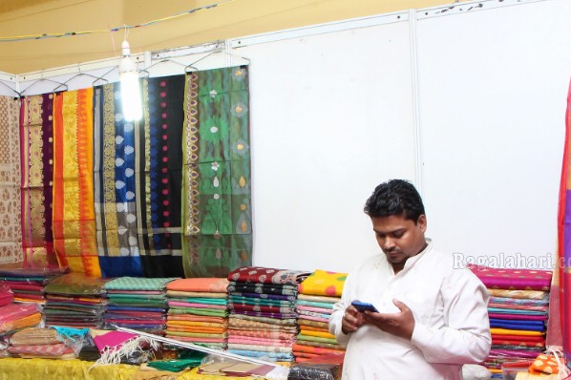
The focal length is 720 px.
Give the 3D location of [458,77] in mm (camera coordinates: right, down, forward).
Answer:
(793, -514, 3465)

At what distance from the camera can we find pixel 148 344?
3687 mm

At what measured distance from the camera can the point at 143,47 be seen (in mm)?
4973

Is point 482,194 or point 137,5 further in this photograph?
point 137,5

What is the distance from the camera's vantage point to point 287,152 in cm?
383

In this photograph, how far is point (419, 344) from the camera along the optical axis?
2.29 meters

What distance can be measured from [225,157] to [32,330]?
57.4 inches

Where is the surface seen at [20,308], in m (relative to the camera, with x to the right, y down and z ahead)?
(-1.55, 0.69, 4.04)

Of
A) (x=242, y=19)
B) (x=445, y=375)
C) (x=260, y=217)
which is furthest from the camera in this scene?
(x=242, y=19)

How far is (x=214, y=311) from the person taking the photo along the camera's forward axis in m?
3.64

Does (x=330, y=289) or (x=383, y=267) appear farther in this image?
(x=330, y=289)

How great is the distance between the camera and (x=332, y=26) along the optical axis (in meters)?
3.72

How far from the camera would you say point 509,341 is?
10.0 ft

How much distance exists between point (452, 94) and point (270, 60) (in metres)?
0.97

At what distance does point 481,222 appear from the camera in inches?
134

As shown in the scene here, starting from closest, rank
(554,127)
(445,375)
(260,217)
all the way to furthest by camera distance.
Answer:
(445,375) → (554,127) → (260,217)

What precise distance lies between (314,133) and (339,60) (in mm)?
381

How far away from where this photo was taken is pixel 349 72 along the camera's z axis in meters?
3.68

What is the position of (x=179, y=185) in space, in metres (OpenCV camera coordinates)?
(-0.59, -0.02, 4.01)

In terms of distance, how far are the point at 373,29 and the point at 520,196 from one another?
3.49 feet

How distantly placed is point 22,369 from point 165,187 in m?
1.28

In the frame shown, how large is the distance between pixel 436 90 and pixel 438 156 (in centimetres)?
31

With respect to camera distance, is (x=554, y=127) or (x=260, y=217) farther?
(x=260, y=217)
